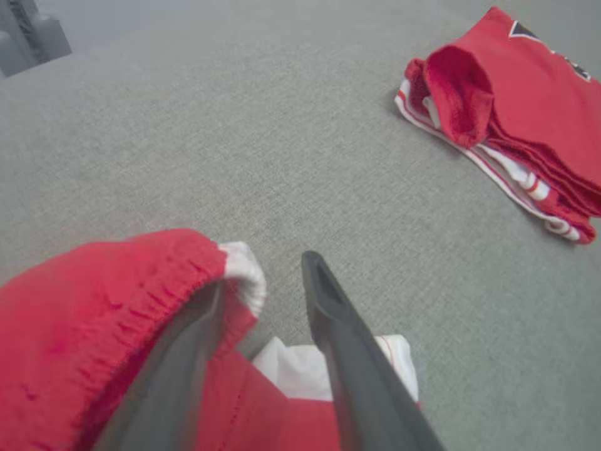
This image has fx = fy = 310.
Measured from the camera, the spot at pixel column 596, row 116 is 25.9 centimeters away.
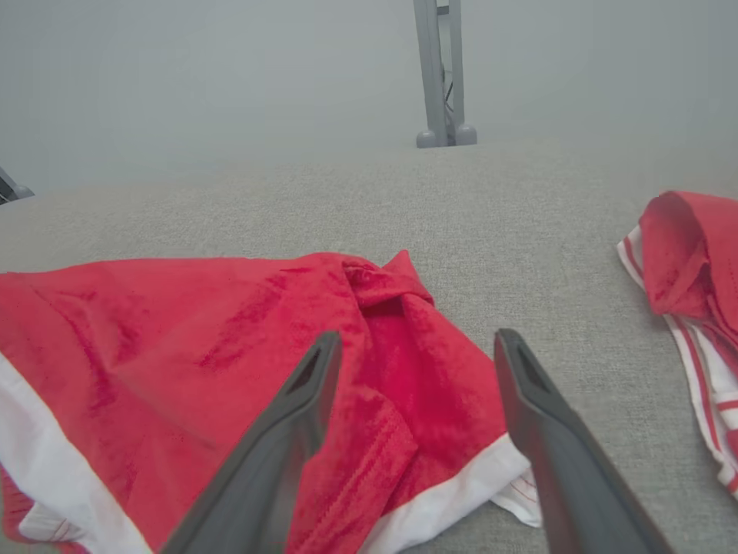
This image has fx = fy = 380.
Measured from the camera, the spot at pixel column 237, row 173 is 43.1 centimeters away.
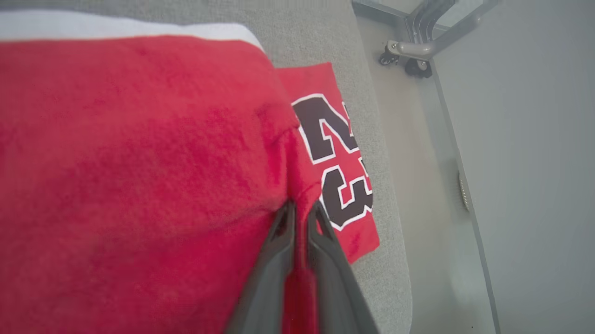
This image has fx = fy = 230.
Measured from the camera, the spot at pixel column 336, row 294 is 6.0 centimeters away.
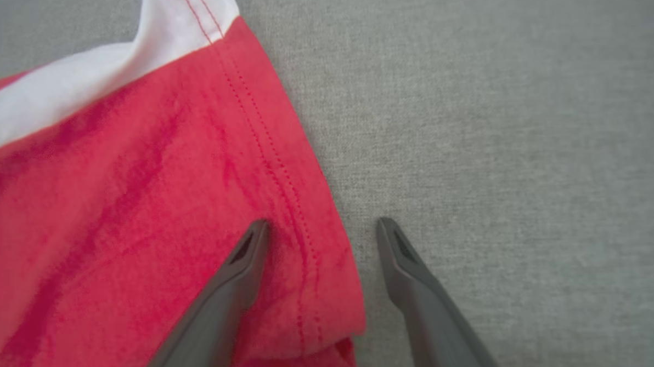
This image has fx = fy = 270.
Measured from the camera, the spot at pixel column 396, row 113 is 9.8 centimeters away.
